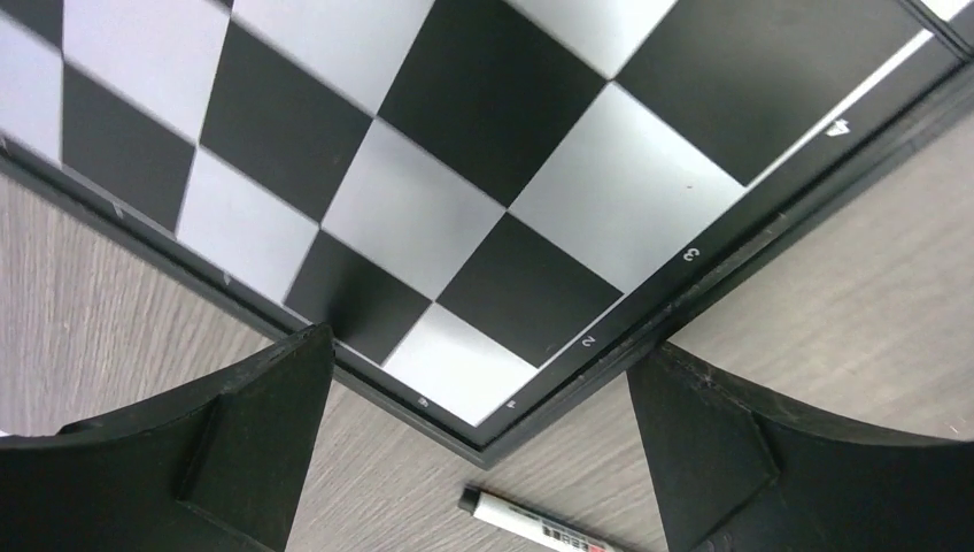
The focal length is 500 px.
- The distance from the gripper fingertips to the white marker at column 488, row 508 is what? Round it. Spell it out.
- ten centimetres
